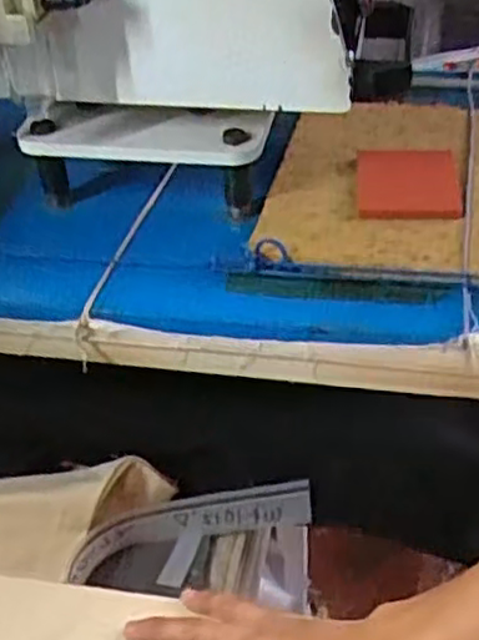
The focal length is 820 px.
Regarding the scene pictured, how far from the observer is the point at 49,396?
683 millimetres

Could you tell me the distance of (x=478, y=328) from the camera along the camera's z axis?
1.712 ft

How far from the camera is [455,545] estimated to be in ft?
2.258

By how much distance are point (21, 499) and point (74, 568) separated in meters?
0.067

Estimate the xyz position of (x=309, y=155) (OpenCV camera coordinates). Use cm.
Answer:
(5.9, -13.8, 68.2)

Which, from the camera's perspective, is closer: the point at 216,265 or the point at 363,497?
the point at 216,265

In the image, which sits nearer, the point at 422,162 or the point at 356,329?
the point at 356,329

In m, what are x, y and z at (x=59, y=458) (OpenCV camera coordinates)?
(-0.158, 0.122, 0.719)

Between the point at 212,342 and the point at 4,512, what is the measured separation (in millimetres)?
226

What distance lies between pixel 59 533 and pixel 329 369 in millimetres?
252

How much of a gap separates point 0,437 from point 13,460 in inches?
1.03

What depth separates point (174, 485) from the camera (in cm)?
67.3

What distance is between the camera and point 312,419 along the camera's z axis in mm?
651

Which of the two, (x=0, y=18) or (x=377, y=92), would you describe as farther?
(x=377, y=92)

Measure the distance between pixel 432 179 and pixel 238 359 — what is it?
23.9cm

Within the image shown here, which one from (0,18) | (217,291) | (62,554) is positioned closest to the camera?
(0,18)

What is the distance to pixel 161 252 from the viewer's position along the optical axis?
0.610 m

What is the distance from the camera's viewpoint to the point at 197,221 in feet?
2.062

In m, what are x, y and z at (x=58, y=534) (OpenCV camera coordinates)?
(-0.141, 0.166, 0.634)

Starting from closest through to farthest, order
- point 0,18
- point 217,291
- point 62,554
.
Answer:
point 0,18 → point 217,291 → point 62,554

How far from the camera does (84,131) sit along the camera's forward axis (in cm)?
61.2

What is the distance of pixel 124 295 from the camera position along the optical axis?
576mm

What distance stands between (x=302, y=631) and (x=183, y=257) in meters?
0.276
